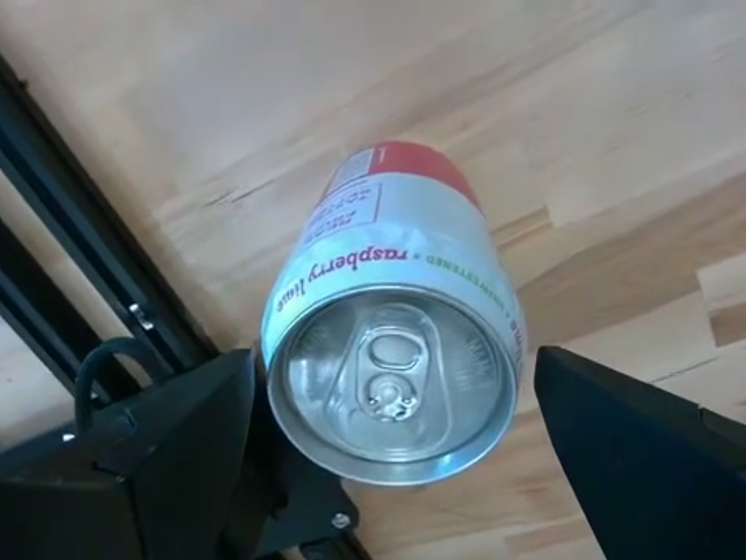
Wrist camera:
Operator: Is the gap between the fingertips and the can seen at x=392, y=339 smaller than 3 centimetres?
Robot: yes
